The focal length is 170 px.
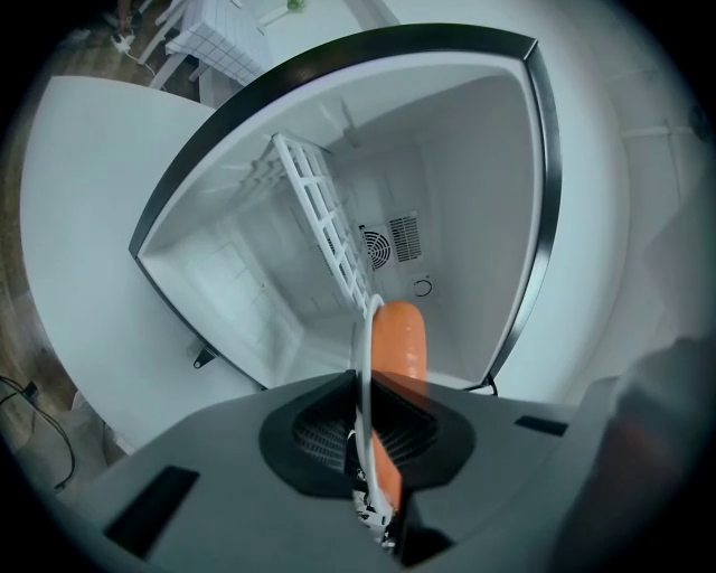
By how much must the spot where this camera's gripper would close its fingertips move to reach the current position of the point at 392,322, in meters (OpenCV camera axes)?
(0.019, -0.025, 0.024)

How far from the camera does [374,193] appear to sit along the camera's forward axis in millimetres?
270

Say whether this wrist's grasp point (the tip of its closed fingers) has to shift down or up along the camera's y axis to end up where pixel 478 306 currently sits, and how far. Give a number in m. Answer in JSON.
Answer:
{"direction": "up", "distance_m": 0.027}

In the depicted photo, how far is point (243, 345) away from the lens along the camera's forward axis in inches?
11.13

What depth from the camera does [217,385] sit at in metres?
0.246

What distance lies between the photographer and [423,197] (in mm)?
269

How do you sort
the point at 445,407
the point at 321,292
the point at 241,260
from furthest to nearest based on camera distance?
the point at 321,292 > the point at 241,260 > the point at 445,407

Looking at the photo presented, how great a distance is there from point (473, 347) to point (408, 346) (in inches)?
7.60

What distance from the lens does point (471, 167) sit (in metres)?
0.143

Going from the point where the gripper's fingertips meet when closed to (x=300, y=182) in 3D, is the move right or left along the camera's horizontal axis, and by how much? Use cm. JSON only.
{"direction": "left", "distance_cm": 4.9}

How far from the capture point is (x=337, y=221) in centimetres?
17.7

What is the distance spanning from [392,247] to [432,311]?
181 millimetres

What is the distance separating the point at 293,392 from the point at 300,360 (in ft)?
1.202

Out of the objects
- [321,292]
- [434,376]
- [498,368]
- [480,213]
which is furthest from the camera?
[321,292]

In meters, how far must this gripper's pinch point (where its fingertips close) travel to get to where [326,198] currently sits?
0.163

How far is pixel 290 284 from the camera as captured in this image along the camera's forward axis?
398 mm

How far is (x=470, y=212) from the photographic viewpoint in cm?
17.8

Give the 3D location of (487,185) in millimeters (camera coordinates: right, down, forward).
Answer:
(128, -102, 129)

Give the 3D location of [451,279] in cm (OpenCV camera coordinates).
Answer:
(18.0, -1.7, 30.3)

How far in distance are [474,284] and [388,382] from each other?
199 millimetres

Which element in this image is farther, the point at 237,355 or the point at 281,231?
the point at 281,231

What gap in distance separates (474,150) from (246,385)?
55.1cm

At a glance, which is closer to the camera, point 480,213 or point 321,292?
point 480,213

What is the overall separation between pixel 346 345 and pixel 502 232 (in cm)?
36.4

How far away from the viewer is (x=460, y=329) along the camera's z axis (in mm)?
289

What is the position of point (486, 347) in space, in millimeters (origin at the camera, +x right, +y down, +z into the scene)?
(180, 85, 199)

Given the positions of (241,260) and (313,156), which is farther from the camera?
(241,260)
